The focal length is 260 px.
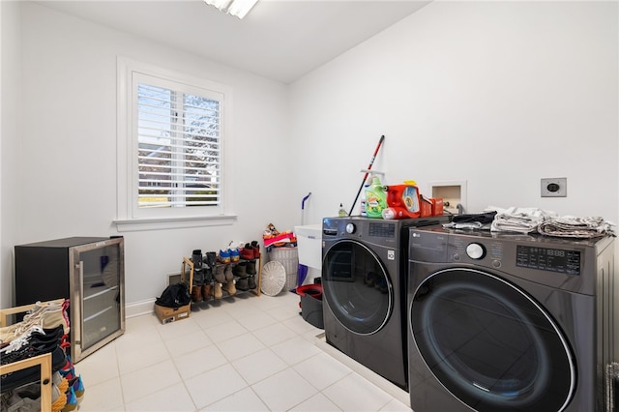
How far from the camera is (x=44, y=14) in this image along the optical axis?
2.14 meters

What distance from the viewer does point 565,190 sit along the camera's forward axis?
1501mm

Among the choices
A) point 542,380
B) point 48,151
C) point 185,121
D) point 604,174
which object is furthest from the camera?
point 185,121

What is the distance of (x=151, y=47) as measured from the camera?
2637 millimetres

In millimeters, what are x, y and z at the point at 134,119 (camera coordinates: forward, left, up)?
(2547, 1700, 843)

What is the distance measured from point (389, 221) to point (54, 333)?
1.79 meters

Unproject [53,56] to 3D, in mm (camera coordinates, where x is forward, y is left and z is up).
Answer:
(2178, 2130, 1244)

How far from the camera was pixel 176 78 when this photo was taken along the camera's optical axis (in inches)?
109

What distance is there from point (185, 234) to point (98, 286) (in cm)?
91

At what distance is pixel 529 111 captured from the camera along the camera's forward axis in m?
1.63

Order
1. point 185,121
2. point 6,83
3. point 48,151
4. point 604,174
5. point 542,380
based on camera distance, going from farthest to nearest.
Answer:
point 185,121, point 48,151, point 6,83, point 604,174, point 542,380

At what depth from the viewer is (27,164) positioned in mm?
2082

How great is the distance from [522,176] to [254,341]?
7.28ft

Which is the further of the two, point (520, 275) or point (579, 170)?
point (579, 170)

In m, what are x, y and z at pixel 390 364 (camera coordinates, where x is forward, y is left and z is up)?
(1.52, -0.47, -0.92)

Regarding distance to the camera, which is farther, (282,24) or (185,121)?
(185,121)

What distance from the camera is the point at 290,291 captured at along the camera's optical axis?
10.4ft

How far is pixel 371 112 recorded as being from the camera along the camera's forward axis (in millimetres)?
2551

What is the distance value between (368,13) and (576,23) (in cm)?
139

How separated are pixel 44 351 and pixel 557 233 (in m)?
2.28

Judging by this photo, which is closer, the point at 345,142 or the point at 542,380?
the point at 542,380

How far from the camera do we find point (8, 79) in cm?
176

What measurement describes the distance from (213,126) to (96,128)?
42.6 inches
